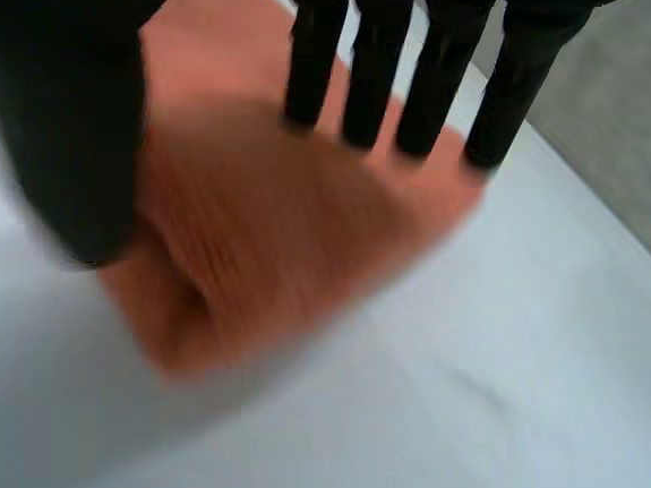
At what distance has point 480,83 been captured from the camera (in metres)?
0.615

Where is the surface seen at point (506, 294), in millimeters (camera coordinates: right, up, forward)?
(109, -31, 273)

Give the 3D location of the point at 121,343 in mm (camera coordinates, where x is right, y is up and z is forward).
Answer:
(-60, -29, 128)

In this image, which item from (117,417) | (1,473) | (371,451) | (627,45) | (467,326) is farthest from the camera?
(627,45)

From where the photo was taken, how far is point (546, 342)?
0.266 meters

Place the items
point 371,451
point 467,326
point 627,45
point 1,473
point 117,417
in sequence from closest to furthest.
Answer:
point 1,473 < point 117,417 < point 371,451 < point 467,326 < point 627,45

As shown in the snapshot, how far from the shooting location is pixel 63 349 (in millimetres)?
122

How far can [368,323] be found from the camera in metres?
0.189

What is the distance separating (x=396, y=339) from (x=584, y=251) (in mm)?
302

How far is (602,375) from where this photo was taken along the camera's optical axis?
0.929ft

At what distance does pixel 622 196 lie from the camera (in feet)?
1.926

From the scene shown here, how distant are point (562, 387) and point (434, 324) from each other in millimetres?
92

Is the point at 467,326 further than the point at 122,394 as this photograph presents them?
Yes

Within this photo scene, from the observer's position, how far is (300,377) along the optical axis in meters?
0.154

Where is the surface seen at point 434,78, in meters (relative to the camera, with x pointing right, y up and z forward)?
(0.031, 0.047, 0.128)

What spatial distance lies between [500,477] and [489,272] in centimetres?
12.7

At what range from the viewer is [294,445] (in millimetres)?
138

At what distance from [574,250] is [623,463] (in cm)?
20.4

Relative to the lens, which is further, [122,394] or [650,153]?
[650,153]

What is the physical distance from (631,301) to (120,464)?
436mm

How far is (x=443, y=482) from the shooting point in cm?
16.2

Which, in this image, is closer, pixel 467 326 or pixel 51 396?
pixel 51 396

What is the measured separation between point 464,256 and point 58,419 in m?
0.225
